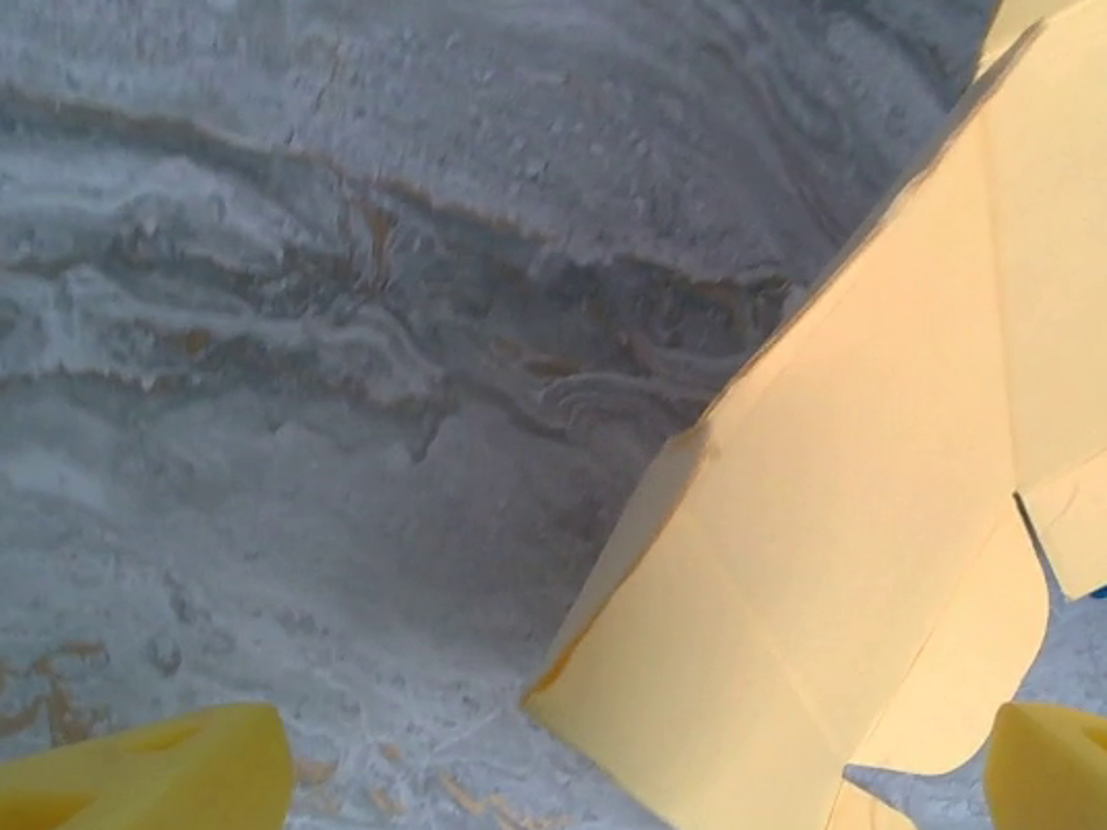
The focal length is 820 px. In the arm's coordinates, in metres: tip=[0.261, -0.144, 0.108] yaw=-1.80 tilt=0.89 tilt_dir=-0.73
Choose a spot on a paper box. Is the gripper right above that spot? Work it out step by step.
Paper box: pixel (884, 528)
Where the gripper would land: (410, 725)
Offset right in the picture ≈ 0.089 m
Offset up in the picture ≈ 0.042 m
Picture right, in the arm's axes = (cos(yaw), sin(yaw)) = (cos(-1.80), sin(-1.80)) = (-0.227, -0.974)
Picture up, in the arm's axes = (-sin(yaw), cos(yaw)) = (0.974, -0.227)
Move = offset right * picture right + offset up * picture up = 0.089 * (-0.227, -0.974) + 0.042 * (0.974, -0.227) = (0.021, -0.096) m
Target = tip + move = (0.261, -0.144) + (0.021, -0.096) = (0.282, -0.240) m
Distance to move = sqrt(0.021^2 + (-0.096)^2) = 0.098 m
Lined up (within 0.02 m)? 0.098 >= 0.02, so no
